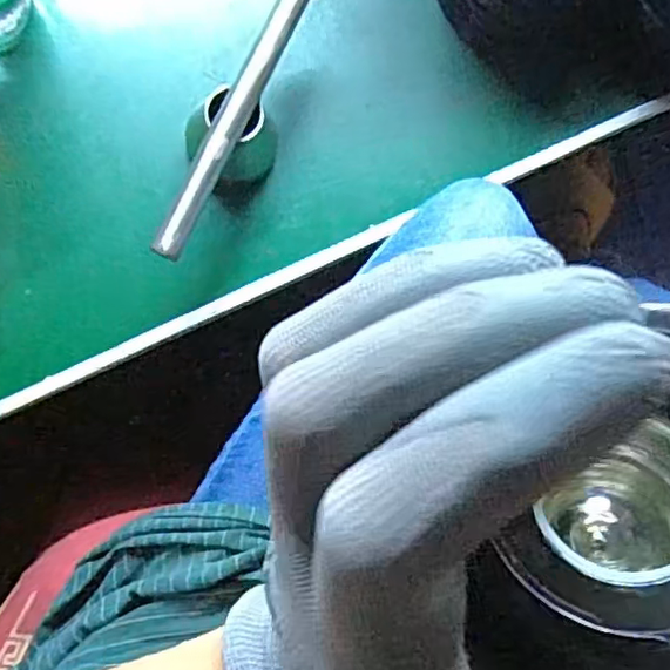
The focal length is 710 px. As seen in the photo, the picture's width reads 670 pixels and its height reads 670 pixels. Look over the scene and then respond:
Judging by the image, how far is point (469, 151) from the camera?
530 mm

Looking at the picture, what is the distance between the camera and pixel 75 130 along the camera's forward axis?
0.498m

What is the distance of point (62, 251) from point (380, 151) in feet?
0.776

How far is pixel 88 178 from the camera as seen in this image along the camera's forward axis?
49.8 cm

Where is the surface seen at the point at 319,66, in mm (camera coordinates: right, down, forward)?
(-11, -195, 520)

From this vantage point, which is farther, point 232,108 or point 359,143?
point 359,143

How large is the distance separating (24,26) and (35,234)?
0.143 metres

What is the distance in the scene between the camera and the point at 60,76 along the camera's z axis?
49.8 cm

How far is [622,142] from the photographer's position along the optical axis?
95.0cm

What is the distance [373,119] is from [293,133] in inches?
2.36

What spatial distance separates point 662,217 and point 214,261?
0.709m

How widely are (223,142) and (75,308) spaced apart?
0.158 m

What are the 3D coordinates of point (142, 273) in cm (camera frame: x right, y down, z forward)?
(-13.6, -4.3, 50.1)

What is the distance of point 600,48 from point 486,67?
0.080 metres

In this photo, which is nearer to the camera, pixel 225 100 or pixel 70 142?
pixel 225 100

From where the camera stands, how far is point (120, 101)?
19.81 inches

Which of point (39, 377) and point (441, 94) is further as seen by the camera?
point (441, 94)

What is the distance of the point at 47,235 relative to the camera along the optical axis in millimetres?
486

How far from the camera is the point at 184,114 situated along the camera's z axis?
50.5 centimetres

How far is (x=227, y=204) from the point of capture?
50.8 cm

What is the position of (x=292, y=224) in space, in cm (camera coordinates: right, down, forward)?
(-3.1, -8.0, 51.5)
